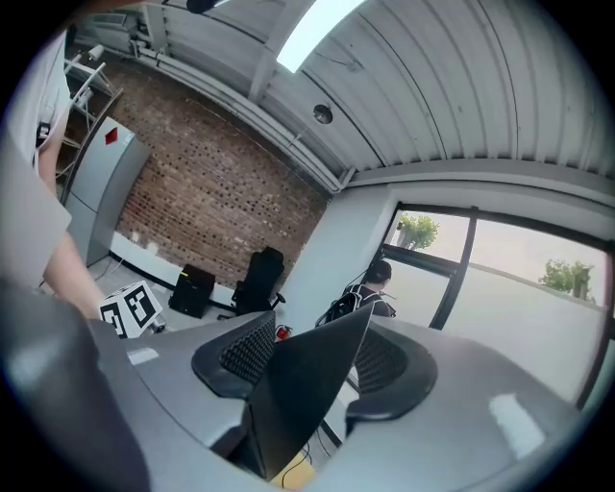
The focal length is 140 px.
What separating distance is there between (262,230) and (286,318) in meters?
1.338

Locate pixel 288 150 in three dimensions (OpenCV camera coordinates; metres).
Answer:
(-0.314, -1.299, 1.835)

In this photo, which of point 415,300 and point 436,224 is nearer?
point 415,300

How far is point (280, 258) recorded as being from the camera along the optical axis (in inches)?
81.16

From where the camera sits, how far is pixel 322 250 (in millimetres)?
2085

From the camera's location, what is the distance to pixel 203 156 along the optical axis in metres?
1.451

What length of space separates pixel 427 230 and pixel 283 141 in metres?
2.072

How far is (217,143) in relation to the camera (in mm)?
1501

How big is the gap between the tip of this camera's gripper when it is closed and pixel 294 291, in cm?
211.8

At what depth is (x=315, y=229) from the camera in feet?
8.170

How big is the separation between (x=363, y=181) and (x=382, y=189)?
1.096 feet

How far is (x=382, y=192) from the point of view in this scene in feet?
5.635

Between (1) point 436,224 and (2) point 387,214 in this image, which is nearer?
(1) point 436,224

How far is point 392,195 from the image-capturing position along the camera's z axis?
1.652 m

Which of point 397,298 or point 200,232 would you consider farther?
point 200,232

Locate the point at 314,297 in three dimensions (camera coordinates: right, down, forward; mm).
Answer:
(47, 699, 1751)

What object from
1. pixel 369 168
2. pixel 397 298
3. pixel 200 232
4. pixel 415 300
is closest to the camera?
pixel 415 300

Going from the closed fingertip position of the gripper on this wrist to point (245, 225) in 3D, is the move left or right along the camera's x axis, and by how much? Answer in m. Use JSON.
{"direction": "left", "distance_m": 0.918}

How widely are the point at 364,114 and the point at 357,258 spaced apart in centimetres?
156.1

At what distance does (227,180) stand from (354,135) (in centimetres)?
172.7

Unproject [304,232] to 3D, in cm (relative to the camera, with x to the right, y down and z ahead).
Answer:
(-11.4, -16.7, 240.1)

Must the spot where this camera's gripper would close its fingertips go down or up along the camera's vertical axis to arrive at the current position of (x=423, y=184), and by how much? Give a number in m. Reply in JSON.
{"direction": "up", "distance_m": 0.696}

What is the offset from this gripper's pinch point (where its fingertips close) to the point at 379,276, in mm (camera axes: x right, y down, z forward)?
(523, 207, 913)

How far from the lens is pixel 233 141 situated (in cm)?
160.1

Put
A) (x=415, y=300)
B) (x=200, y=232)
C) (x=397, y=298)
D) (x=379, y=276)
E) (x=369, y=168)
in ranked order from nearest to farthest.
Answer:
(x=379, y=276), (x=415, y=300), (x=397, y=298), (x=200, y=232), (x=369, y=168)

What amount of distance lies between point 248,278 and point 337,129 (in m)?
2.255

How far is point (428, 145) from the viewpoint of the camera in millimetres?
1063
